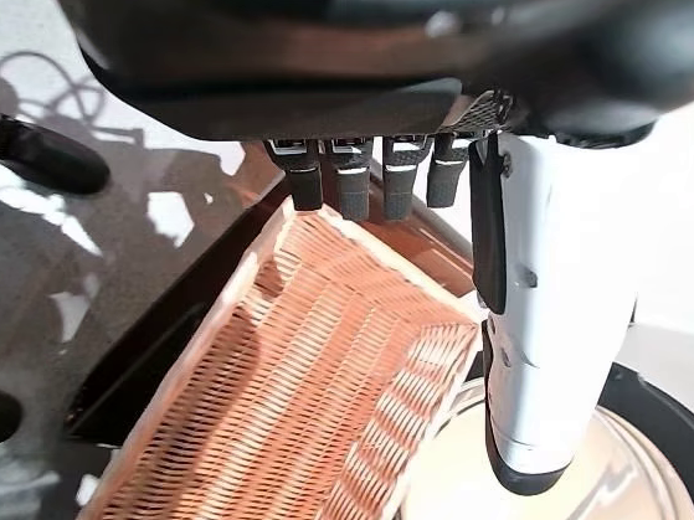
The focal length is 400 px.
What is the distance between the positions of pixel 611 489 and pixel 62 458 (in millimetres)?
675

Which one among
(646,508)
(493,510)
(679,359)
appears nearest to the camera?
(646,508)

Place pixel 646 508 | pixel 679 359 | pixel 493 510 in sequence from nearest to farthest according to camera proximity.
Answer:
1. pixel 646 508
2. pixel 493 510
3. pixel 679 359

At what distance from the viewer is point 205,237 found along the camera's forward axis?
60.5cm

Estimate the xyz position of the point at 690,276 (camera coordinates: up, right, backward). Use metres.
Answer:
(-0.050, 1.051, -1.136)

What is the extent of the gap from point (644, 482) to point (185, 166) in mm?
633

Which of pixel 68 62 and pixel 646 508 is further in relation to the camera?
pixel 68 62

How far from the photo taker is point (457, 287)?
0.450 metres

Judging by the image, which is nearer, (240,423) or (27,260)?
(240,423)

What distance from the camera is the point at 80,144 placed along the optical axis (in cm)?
49.8

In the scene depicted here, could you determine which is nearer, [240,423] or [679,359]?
[240,423]

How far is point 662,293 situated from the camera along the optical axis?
121.4 cm

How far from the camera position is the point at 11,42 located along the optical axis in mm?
453

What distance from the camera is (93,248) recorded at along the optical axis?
53.9 centimetres

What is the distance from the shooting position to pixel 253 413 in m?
0.338

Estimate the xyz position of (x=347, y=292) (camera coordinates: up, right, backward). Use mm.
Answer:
(-29, 0, -358)

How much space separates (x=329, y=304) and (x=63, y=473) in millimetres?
508

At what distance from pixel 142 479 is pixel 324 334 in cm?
16.9

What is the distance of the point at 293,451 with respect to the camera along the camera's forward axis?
0.368 meters

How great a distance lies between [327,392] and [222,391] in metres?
0.098

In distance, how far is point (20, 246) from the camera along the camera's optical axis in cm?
50.2

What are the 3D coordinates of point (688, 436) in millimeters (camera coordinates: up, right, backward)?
(-166, 320, -352)

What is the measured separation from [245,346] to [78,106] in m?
0.401
